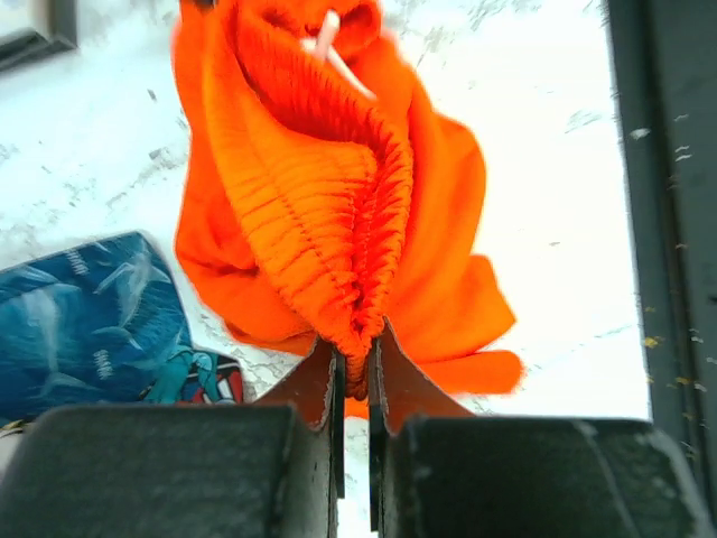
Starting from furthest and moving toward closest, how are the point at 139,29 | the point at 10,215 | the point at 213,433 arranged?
the point at 10,215
the point at 139,29
the point at 213,433

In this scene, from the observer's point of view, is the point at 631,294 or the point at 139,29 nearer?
the point at 631,294

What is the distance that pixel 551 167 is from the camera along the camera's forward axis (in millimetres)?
307

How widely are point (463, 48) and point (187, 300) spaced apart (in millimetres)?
312

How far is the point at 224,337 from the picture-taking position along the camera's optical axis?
0.38 metres

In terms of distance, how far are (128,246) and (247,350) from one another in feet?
0.46

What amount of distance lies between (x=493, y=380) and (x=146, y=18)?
44.7cm

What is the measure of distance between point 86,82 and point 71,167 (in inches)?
3.41

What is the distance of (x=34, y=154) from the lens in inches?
17.98

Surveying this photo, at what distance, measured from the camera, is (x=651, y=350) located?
0.29 m

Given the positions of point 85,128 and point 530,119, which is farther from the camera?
point 85,128

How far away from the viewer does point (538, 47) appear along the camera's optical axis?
31.0 cm

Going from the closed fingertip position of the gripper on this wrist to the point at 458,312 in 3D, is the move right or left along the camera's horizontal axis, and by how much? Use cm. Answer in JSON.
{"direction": "right", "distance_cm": 6.3}

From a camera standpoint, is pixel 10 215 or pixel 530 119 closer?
pixel 530 119

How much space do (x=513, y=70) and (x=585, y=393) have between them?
23.5 centimetres

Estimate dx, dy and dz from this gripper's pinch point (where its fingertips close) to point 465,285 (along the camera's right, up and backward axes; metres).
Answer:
(0.068, 0.009, -0.142)

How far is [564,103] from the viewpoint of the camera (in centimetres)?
30.5

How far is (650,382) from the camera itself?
0.29 meters

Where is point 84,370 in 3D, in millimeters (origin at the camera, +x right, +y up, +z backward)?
(-221, -79, -343)

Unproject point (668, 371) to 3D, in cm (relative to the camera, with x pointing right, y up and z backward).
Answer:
(20.1, -6.7, -28.8)

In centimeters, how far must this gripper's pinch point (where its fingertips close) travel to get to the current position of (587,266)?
21.7

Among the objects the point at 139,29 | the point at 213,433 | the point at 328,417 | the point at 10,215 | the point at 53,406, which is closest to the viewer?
the point at 213,433

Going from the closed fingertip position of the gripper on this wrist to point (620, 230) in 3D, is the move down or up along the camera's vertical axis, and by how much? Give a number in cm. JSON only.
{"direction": "up", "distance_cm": 4.6}

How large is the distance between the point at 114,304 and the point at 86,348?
0.04m

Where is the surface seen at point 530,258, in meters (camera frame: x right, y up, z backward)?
(0.118, 0.009, -0.311)

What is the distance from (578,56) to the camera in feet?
0.99

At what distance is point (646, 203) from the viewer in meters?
0.29
